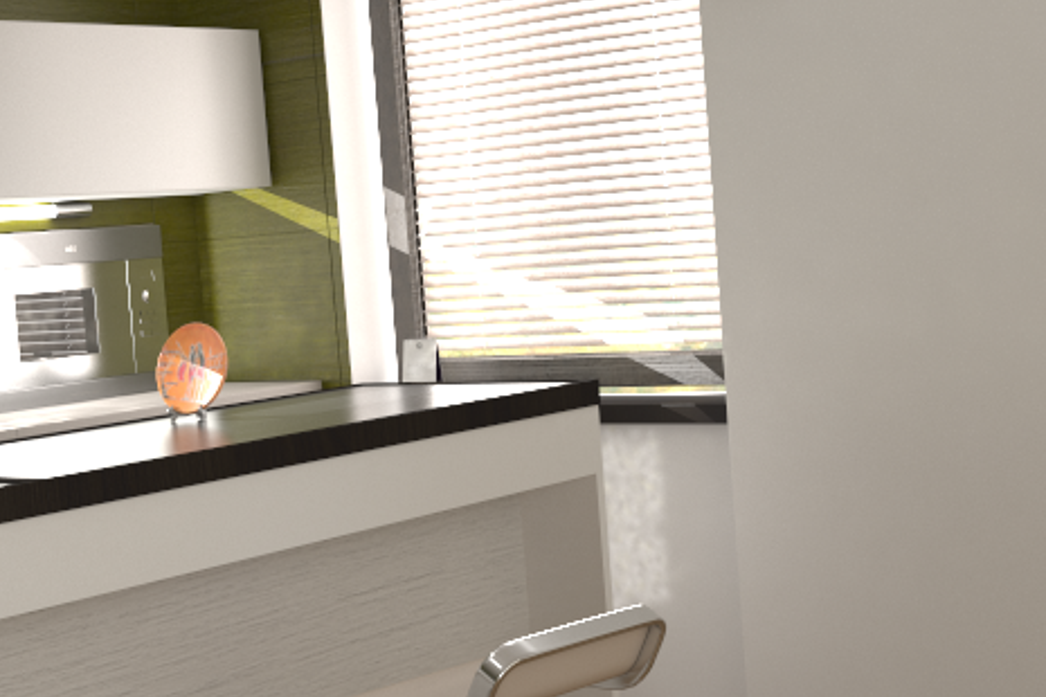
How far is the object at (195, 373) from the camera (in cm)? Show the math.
Opposite edges: (190, 322), (190, 414)
True span ≈ 18.2 cm
Apparent span = 414 - 322 = 92 px
Focal length ≈ 1990 px
Distance = focal length · true span / apparent span = 1990 · 18.2 / 92 = 393.7 cm
